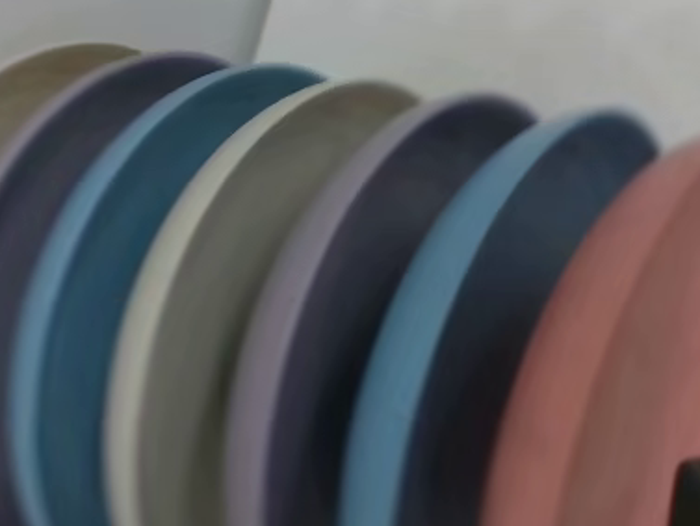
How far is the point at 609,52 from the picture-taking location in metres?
0.468

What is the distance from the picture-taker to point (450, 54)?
494 mm

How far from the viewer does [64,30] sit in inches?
16.52

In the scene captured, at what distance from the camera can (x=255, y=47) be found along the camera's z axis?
20.96 inches

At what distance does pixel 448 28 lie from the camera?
49.8 cm

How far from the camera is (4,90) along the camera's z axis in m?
0.371

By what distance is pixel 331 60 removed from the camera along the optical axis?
51.5cm

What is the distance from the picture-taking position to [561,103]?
18.47 inches

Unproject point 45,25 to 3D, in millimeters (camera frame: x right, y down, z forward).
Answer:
(-109, -85, 411)

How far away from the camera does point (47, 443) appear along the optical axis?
276 millimetres
